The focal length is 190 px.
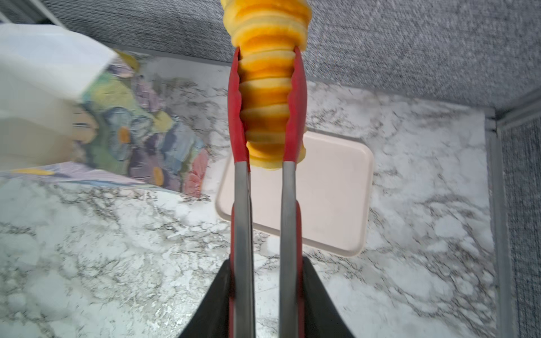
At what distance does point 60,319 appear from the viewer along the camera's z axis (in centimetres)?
37.3

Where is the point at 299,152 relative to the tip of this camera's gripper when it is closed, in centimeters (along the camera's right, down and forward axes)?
(1.9, -5.7, 1.0)

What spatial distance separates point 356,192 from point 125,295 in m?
0.51

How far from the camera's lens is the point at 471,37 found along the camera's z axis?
0.34 meters

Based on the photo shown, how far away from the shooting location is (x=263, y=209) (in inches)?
15.72

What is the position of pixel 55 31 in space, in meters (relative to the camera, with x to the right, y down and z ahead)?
(-0.213, -0.127, 0.194)

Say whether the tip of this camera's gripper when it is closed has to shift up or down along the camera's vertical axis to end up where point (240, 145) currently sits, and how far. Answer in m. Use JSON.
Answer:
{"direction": "up", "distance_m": 0.060}

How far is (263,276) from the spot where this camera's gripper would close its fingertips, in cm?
31.6

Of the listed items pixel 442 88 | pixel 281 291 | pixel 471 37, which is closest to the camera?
pixel 281 291

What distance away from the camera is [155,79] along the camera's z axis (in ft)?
1.66

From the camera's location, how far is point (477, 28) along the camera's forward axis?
321 mm

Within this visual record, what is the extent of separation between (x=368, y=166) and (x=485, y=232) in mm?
238

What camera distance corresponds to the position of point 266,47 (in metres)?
0.11

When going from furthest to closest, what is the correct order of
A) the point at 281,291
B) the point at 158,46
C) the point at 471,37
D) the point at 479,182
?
the point at 158,46, the point at 479,182, the point at 471,37, the point at 281,291

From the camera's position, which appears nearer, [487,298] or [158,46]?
[487,298]

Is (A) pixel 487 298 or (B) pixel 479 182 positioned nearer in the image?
(A) pixel 487 298

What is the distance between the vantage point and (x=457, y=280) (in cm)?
35.0

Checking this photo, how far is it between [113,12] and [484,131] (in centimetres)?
91.8

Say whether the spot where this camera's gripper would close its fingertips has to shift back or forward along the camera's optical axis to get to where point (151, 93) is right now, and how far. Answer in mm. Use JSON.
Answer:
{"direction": "forward", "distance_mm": 140}

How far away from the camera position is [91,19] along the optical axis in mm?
515

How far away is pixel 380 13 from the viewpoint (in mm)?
334

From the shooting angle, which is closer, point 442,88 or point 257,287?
point 257,287

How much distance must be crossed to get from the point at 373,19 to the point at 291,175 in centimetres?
40.2

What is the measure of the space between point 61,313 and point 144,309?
170 mm

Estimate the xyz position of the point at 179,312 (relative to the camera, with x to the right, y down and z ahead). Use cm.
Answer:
(-16.1, 26.6, 36.4)

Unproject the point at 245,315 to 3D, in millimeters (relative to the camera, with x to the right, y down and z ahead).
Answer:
(-7, 56, 74)

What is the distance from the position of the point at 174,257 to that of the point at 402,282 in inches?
17.54
